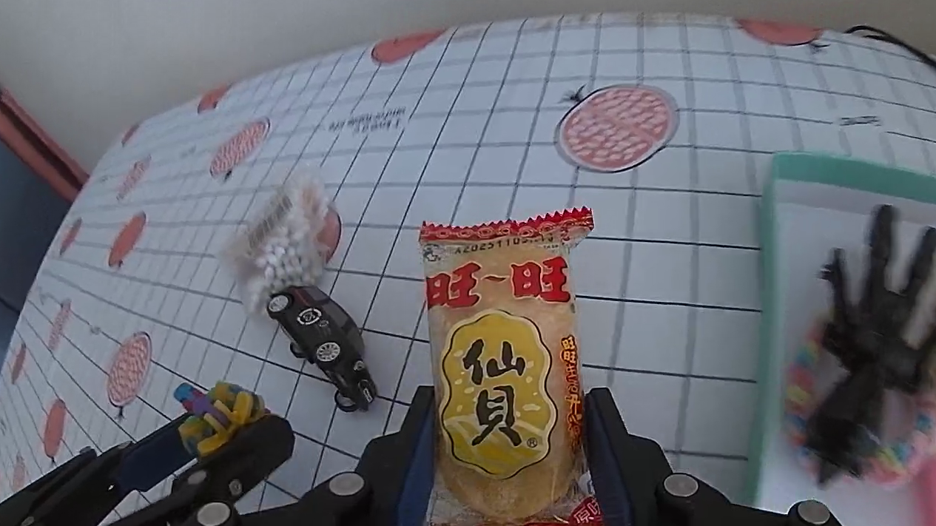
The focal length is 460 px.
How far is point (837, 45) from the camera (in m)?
0.22
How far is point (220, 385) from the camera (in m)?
0.15
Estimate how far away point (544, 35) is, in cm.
29.0
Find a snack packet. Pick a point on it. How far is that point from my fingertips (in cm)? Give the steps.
Where the fingertips would meet: pixel (511, 406), depth: about 12.9 cm
Snack packet: pixel (501, 307), depth: about 11.7 cm
Ahead = object depth - fingertip depth = 11.7 - 12.9 = -1.2 cm
Right of the fingertips: about -0.3 cm
Down from the fingertips: about -3.0 cm
Straight-line distance = sqrt(ahead^2 + right^2 + down^2) = sqrt((-1.2)^2 + (-0.3)^2 + (-3.0)^2) = 3.2 cm
